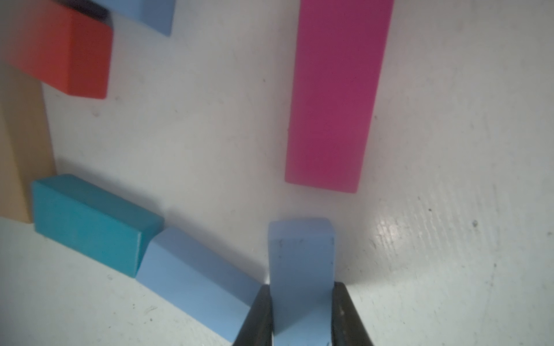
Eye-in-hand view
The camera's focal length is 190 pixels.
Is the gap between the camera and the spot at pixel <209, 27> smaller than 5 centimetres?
No
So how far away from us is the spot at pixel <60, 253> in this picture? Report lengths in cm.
Estimated at 11.6 centimetres.
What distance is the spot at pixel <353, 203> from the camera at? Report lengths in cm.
Its depth is about 8.7 centimetres.
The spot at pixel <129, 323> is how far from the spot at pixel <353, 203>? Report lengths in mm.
Around 156 millimetres.
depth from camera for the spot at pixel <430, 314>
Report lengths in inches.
About 3.7 inches from the camera.
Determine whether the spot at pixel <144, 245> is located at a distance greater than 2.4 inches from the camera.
Yes
